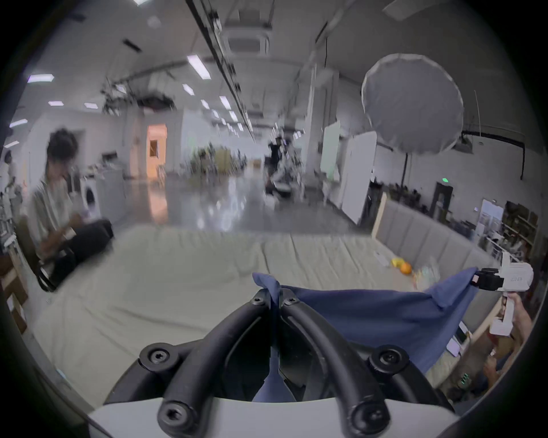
1. How far from the camera would you say point 317,266 is? Roughly is fine. Reply in plain English.
Seen from the camera, point 317,266 lies at a depth of 85 cm.
2. Which is the far one, point 285,154 or point 357,272? Reply in plain English.
Given point 285,154 and point 357,272, the farther one from the lens is point 285,154.
3. What's nearer the camera in this picture, point 394,258 or point 169,303? Reply in plain English.
Of point 394,258 and point 169,303, the one in front from the camera's view is point 169,303.
4. How far away does point 360,251 sit from the point where this was shot? Roughly is fine. Reply in plain English.
From the lens, point 360,251 is about 103 cm away.
5. Estimate the camera's range to point 344,281. Roughly is fine. Reply in plain English.
Point 344,281 has a depth from the camera of 74 cm.
